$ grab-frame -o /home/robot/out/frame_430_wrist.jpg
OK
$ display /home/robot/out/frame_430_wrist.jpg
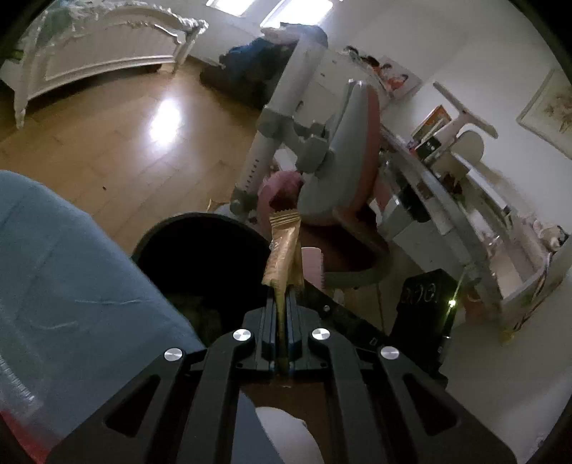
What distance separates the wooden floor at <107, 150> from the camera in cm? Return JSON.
{"result_cm": 77.7}
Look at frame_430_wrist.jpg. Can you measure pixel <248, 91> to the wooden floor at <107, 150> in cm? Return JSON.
{"result_cm": 184.4}
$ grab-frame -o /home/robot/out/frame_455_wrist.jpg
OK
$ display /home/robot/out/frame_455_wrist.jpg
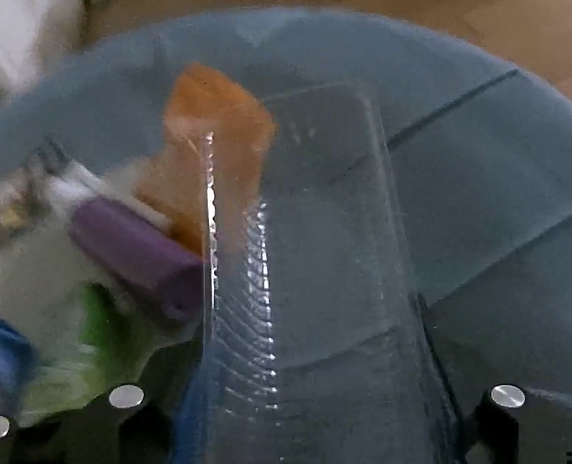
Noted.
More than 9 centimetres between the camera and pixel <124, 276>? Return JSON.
{"result": true}
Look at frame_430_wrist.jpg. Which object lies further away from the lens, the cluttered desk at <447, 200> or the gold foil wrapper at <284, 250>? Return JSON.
{"result": "cluttered desk"}
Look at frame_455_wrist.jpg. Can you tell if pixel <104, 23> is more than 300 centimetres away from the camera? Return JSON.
{"result": false}
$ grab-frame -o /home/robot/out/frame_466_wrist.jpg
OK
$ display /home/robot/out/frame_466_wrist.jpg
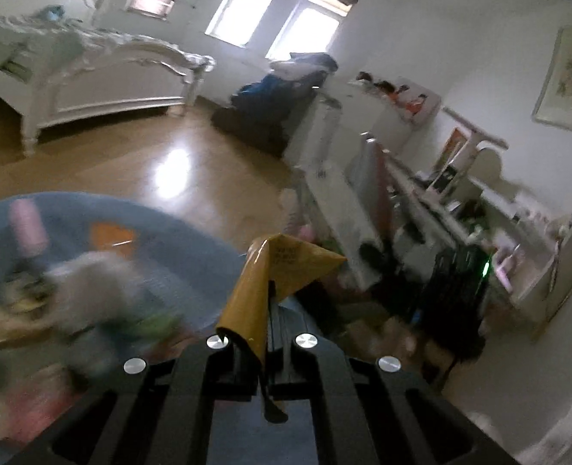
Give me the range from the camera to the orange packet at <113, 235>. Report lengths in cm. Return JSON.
{"result_cm": 27.6}
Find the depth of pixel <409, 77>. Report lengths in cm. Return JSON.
{"result_cm": 226.9}
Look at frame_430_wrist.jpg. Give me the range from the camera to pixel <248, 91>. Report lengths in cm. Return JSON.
{"result_cm": 206.3}
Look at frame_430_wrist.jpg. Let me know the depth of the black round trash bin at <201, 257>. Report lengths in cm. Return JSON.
{"result_cm": 42.8}
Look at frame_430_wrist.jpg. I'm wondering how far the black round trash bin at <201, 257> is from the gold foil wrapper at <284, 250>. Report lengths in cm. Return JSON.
{"result_cm": 34.2}
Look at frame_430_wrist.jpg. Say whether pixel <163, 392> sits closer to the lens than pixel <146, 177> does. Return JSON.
{"result": true}
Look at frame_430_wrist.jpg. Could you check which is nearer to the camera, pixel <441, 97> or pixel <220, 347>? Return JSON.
{"result": "pixel <220, 347>"}
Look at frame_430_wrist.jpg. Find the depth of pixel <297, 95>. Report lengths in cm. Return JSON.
{"result_cm": 50.3}
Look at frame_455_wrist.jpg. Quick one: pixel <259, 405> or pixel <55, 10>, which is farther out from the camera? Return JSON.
{"result": "pixel <55, 10>"}
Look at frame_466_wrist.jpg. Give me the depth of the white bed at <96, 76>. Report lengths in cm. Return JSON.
{"result_cm": 105.8}
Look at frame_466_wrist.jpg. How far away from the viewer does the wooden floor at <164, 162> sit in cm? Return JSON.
{"result_cm": 161.2}
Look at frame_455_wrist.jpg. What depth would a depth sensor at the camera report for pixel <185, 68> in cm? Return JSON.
{"result_cm": 23.7}
